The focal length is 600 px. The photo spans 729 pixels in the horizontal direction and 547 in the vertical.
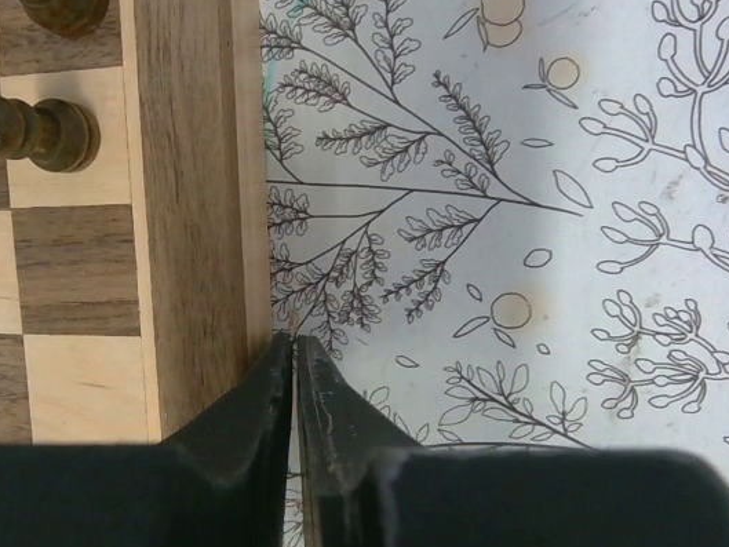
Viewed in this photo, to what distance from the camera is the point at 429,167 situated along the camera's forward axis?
144mm

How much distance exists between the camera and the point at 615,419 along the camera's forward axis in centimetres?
14.7

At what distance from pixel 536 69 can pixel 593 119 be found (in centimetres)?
1.7

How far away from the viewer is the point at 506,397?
0.149 metres

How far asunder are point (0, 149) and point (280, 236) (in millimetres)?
66

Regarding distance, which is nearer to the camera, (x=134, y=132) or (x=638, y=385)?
(x=134, y=132)

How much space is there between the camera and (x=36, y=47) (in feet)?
0.417

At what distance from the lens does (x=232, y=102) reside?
0.444 feet

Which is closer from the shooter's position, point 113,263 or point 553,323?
point 113,263

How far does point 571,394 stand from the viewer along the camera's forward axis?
0.148m

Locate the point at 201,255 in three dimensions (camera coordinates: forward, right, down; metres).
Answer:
(0.131, -0.037, -0.004)

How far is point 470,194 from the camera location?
14.4 centimetres

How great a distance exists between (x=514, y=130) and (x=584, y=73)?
0.062ft

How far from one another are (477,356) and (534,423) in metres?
0.021

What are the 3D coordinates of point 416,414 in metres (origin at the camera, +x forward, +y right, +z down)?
(0.152, 0.013, 0.035)

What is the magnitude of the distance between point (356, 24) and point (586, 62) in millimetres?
52

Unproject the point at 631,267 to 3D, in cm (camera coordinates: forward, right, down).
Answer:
(14.3, 6.0, -0.1)

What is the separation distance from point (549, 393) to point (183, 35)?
0.387 feet

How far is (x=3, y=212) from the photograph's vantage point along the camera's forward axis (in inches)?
5.03

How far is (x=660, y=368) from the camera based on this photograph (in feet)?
0.475
